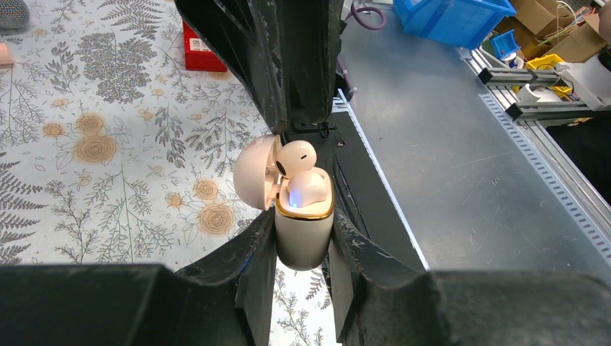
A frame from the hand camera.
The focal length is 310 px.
camera-to-surface at (45, 45) distance (m): 0.437
depth at the surface at (42, 251) (m): 0.302
the surface at (157, 254)–the surface at (254, 295) distance (m): 0.291
